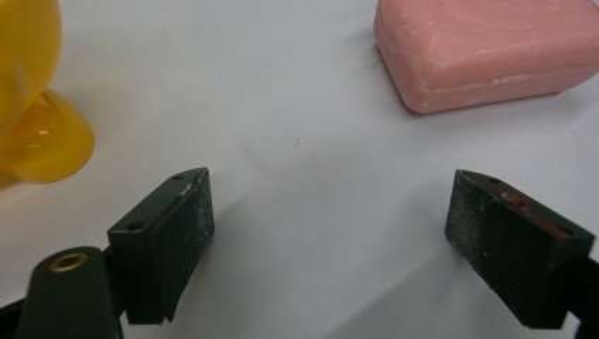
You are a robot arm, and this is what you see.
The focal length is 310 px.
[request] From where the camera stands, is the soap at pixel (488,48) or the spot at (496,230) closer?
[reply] The spot at (496,230)
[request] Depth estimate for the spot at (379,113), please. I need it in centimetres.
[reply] Roughly 12.6 centimetres
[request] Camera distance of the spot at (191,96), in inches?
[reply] Roughly 5.1 inches
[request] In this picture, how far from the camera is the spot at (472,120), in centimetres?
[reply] Roughly 12.4 centimetres
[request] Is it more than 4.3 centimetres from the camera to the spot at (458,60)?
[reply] Yes
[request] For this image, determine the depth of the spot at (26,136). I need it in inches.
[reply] Roughly 3.9 inches
